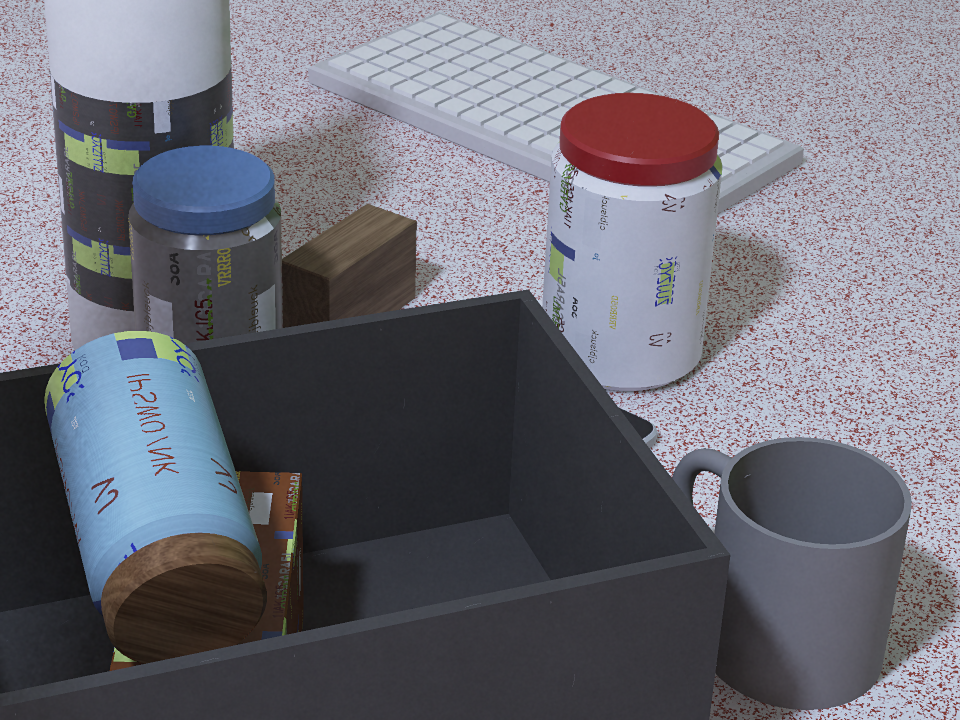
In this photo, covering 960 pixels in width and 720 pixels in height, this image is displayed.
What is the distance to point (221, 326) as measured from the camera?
38.29 inches

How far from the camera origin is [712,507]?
0.985 metres

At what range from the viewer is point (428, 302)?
113.6 centimetres

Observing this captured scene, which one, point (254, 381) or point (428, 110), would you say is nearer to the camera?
point (254, 381)

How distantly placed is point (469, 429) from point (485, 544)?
0.182 feet

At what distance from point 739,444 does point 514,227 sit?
0.243m

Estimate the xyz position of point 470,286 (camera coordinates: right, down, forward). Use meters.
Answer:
(-0.005, -0.041, 1.152)

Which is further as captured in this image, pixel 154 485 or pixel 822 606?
pixel 822 606

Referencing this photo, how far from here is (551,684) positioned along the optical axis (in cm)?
75.9

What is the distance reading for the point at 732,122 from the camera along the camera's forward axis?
130.4cm

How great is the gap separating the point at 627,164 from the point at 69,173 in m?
0.272

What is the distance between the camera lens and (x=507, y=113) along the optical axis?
1.303m

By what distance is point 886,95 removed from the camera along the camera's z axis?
54.62 inches

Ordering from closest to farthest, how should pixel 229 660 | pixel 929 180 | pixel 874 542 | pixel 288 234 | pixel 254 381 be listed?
pixel 229 660 < pixel 874 542 < pixel 254 381 < pixel 288 234 < pixel 929 180

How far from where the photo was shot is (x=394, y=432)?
3.021 ft

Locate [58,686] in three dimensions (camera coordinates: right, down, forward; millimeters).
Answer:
(-139, 108, 683)

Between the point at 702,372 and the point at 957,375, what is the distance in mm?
135
